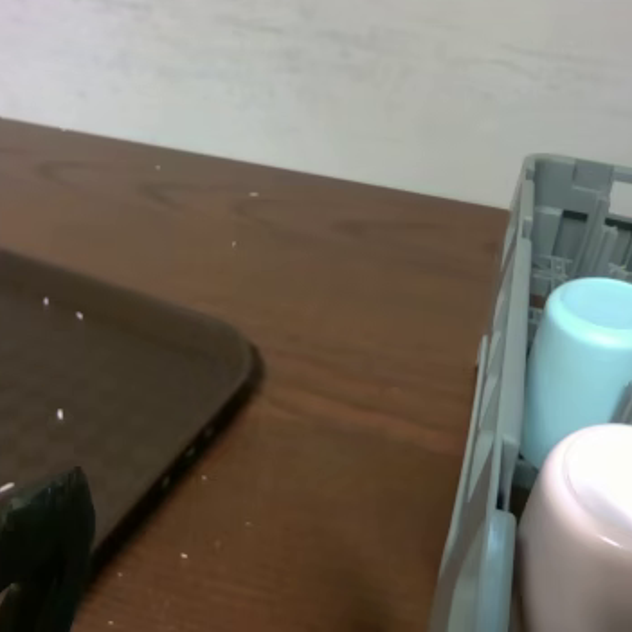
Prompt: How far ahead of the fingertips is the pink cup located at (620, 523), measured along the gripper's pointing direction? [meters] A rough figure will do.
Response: 0.06 m

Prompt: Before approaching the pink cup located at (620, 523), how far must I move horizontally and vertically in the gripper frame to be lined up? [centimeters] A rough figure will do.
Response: right: 6 cm, then down: 6 cm

